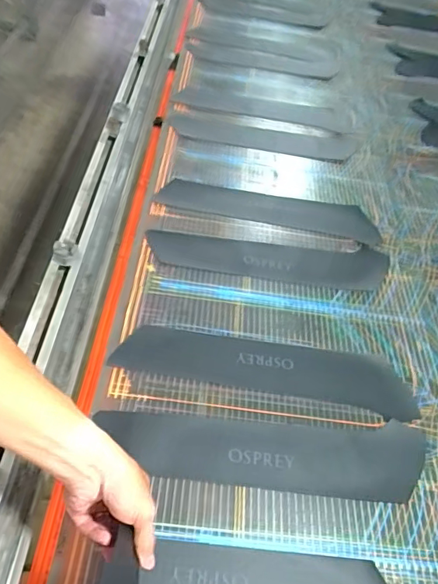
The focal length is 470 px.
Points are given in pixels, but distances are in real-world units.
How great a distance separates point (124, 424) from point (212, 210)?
1.609 ft

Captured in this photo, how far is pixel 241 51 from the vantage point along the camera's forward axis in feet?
4.87

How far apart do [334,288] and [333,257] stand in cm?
9.1

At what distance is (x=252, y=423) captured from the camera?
687 millimetres

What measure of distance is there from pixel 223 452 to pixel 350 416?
0.674 ft

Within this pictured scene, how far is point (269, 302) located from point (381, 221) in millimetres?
361

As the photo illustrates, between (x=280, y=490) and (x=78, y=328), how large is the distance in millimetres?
399

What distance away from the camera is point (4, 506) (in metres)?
0.57

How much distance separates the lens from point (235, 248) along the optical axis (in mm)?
914

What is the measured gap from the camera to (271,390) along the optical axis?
73.0 cm

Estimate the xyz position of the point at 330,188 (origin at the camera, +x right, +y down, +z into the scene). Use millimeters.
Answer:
(256, -236, 1071)

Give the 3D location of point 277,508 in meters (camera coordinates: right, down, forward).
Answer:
(0.078, 0.287, 0.619)

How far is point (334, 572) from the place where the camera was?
56.8cm

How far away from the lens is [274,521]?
23.97 inches

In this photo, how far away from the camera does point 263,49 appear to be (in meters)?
1.49

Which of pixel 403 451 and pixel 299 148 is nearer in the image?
pixel 403 451

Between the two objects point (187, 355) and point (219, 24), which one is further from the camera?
point (219, 24)

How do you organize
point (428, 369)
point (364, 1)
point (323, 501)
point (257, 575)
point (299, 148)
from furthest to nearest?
point (364, 1), point (299, 148), point (428, 369), point (323, 501), point (257, 575)

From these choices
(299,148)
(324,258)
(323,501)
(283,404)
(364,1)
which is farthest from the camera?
(364,1)

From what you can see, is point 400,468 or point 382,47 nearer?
point 400,468

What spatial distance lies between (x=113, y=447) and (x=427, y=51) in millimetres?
1696

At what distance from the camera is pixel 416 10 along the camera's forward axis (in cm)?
185.9

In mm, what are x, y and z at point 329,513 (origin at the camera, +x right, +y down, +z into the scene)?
(147, 295, 622)
